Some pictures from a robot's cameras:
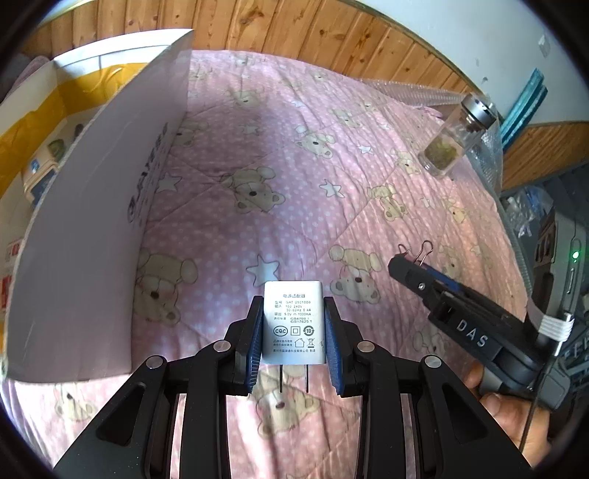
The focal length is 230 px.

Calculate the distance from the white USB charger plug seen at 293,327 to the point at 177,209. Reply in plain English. My estimate is 14.8cm.
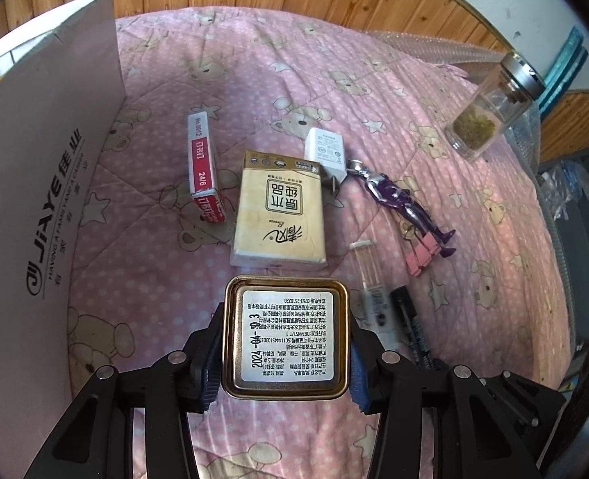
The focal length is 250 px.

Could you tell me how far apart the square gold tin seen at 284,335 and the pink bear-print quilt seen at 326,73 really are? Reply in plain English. Approximately 31.4cm.
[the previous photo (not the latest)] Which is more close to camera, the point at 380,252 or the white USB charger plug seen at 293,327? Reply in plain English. Should be the white USB charger plug seen at 293,327.
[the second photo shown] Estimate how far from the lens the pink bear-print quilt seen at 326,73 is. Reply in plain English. Roughly 27.4cm from the viewpoint.
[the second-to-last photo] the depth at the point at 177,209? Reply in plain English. That's 18.2cm.
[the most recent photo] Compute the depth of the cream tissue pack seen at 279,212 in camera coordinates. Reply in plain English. That's 14.7cm.
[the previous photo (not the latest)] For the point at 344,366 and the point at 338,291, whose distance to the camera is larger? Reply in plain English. The point at 338,291 is deeper.
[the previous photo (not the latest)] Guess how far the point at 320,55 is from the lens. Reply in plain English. Around 42.7cm.
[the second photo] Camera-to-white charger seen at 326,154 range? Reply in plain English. It's 18.4cm away.
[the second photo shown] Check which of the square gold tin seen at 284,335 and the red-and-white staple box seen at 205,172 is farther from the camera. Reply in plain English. It's the red-and-white staple box.
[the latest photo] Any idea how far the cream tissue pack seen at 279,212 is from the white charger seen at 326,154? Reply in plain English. approx 7.1cm
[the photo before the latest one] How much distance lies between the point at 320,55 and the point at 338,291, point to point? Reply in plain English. It's about 56.9cm.
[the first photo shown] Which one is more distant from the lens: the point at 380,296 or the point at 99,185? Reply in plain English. The point at 380,296 is farther.
